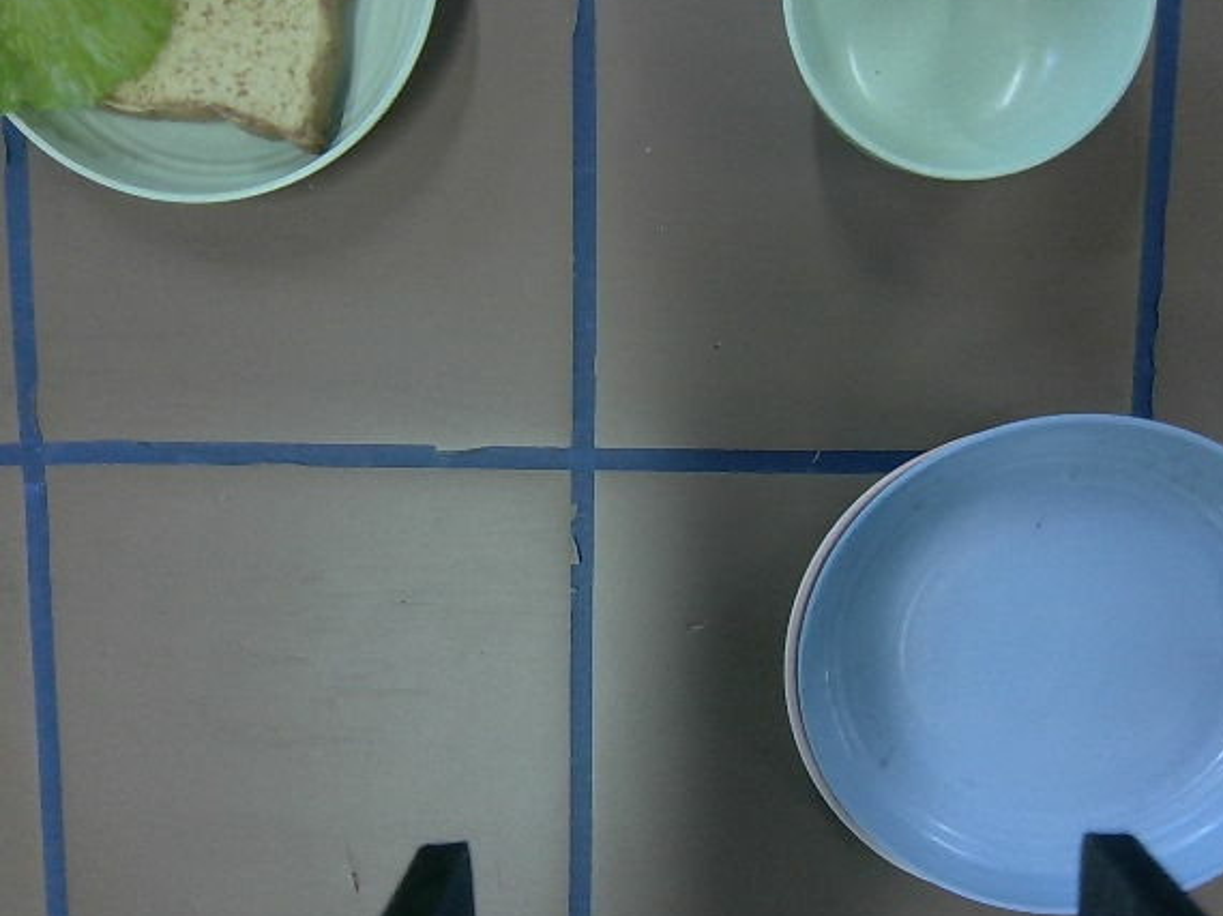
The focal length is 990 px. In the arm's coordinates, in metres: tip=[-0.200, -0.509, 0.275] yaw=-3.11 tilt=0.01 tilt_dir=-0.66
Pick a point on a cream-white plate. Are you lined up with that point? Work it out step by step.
Cream-white plate: at (174, 161)
Going straight down, the gripper lands at: (726, 569)
Gap right in the picture ≈ -0.229 m
Gap up in the picture ≈ 0.176 m
Picture right, in the arm's axes = (cos(yaw), sin(yaw)) = (cos(-3.11), sin(-3.11)) = (-1.000, -0.032)
Picture up, in the arm's axes = (-sin(yaw), cos(yaw)) = (0.032, -1.000)
Move = gap right × picture right + gap up × picture up = -0.229 × (-1.000, -0.032) + 0.176 × (0.032, -1.000) = (0.235, -0.169) m
Target = tip + move = (-0.200, -0.509) + (0.235, -0.169) = (0.035, -0.678) m
Length of the move = √(0.235² + (-0.169)²) = 0.289 m
Lined up (within 0.02 m)? 0.289 ≥ 0.02, so no
